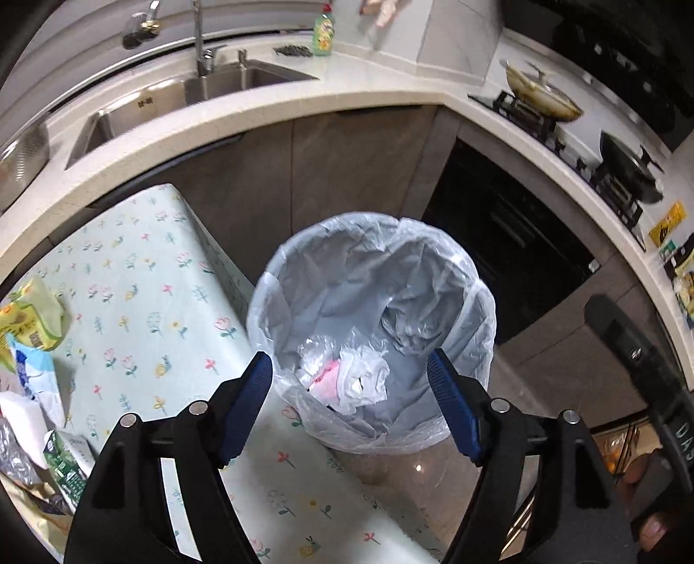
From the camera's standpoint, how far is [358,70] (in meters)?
0.599

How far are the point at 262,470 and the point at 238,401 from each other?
135 millimetres

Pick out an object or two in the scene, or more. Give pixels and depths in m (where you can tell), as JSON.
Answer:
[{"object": "lined trash bin", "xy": [373, 330], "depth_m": 0.502}, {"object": "flowered worktop", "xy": [143, 304], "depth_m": 0.216}, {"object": "pink scrap", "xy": [328, 385], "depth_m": 0.417}, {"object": "yellow-green packet", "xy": [31, 317]}, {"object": "green carton", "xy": [65, 469]}]

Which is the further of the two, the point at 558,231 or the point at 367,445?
the point at 558,231

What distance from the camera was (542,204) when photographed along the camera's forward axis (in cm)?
59.3

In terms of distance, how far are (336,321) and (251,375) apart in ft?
1.250

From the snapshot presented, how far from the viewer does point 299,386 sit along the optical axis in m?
0.207

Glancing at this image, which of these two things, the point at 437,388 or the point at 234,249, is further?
the point at 234,249

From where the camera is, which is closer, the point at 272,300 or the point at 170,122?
the point at 272,300

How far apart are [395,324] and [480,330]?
0.689 feet

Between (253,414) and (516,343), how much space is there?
1105 millimetres

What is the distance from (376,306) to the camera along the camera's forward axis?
447 millimetres

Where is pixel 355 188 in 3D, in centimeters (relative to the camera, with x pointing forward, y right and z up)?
(75.6, 2.3, 27.3)

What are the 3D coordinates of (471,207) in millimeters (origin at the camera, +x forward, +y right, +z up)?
(808, 416, 251)

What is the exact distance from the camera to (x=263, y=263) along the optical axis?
0.715 metres

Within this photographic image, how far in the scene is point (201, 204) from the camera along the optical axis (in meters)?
0.439

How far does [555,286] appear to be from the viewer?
26.37 inches

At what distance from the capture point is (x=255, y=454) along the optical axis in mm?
166
